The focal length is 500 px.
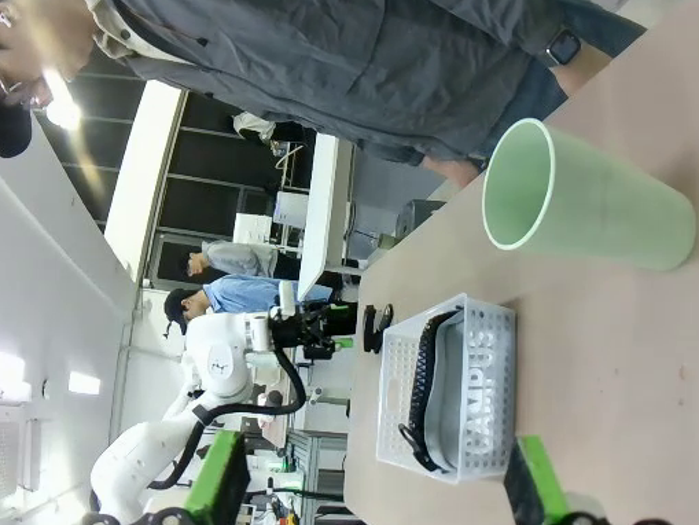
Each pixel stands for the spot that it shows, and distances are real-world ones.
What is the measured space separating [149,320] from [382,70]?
5617 mm

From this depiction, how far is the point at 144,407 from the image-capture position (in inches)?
218.61

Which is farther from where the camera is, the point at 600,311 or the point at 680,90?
the point at 600,311

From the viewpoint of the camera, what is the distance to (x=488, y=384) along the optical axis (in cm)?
52.7

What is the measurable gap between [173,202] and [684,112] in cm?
552.8

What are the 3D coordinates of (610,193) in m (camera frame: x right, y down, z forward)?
(0.163, -0.045, 0.283)

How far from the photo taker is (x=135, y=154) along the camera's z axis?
4.921m

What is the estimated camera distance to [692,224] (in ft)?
1.059

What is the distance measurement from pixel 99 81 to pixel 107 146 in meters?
0.716

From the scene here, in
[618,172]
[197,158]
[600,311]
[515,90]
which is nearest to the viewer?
[618,172]

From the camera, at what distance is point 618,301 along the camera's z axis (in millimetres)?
435

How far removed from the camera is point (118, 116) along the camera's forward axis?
4682 millimetres

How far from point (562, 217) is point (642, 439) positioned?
0.239 meters

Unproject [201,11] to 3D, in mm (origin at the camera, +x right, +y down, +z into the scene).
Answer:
(-166, -288, 507)

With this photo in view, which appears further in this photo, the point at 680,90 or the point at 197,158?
the point at 197,158

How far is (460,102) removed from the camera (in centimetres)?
61.8

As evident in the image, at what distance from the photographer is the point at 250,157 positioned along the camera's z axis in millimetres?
5386

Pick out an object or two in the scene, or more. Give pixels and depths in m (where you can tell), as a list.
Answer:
- basket (473,389)
- cup (593,210): 0.283 m
